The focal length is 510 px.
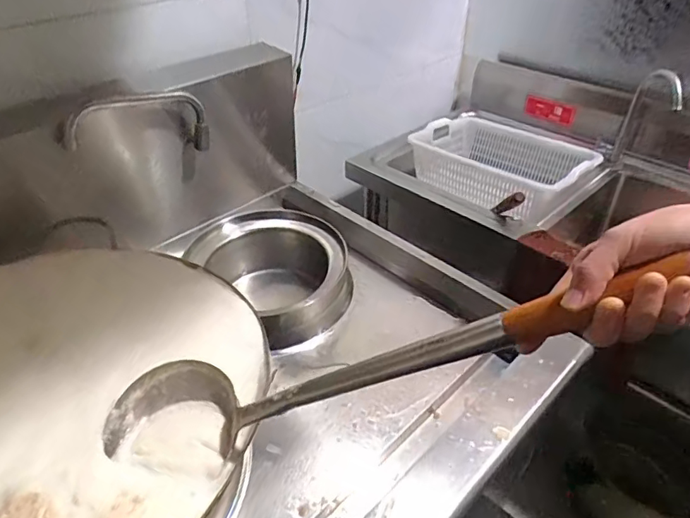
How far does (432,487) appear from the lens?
2.259ft

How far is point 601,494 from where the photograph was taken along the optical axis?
120.0 centimetres

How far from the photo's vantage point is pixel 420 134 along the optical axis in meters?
1.337

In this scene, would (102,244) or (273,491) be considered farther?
(102,244)

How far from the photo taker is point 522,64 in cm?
142.0

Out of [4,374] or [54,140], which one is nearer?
[4,374]

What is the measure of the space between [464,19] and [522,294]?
675mm

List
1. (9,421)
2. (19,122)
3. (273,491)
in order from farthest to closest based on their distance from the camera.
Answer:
(19,122) → (273,491) → (9,421)

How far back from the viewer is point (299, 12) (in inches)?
49.91

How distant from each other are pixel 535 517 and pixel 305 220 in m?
0.947

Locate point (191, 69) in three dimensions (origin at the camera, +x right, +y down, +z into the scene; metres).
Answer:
(-0.318, -0.395, 1.051)

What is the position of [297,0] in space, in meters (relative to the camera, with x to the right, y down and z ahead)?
(-0.114, -0.624, 1.222)

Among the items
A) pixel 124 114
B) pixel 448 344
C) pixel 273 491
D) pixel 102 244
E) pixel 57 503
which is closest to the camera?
pixel 448 344

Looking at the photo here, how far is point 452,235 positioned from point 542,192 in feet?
0.709

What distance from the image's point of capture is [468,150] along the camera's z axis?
149.8 centimetres

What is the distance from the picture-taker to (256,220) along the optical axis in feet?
3.353

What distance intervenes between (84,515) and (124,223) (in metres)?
0.697

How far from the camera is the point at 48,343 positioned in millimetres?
630

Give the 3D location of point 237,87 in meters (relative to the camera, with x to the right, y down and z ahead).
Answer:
(-0.230, -0.366, 1.078)

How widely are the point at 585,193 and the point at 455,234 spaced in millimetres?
312

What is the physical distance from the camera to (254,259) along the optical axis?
1036 mm

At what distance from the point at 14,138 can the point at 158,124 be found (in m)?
0.241

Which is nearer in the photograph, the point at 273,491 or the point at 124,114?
the point at 273,491
